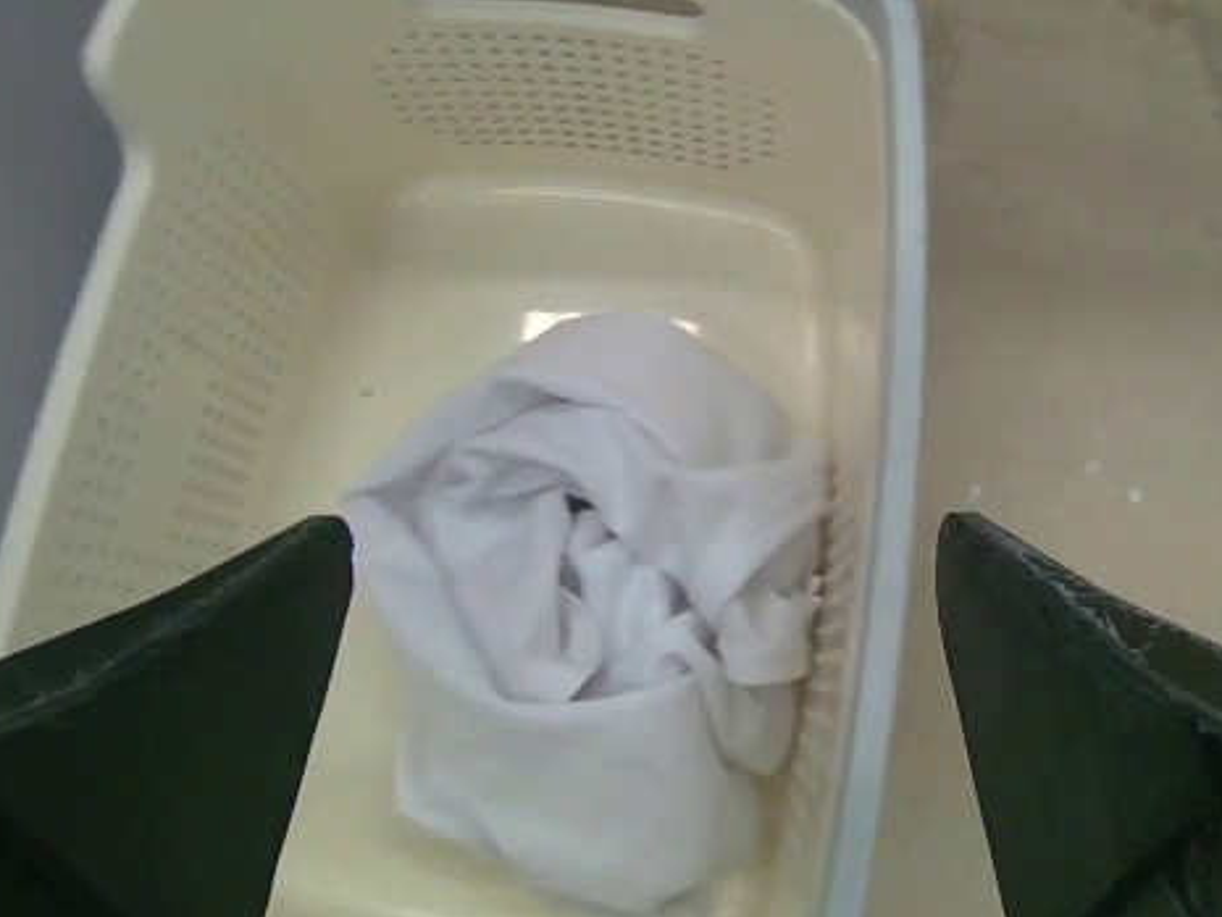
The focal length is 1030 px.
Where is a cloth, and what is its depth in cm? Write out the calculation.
Location: (589, 537)
Opposite edges: (454, 841), (733, 367)
Span in pixels = √((733 − 454)² + (841 − 367)²) = 550 px
True span ≈ 22.1 cm
Depth = focal length × true span ÷ span in pixels = 1030 × 22.1 ÷ 550 = 41.4 cm
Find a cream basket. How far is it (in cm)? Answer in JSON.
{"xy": [437, 116], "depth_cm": 46.1}
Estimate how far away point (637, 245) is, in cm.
50.4
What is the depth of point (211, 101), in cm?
37.7
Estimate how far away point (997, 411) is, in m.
0.477
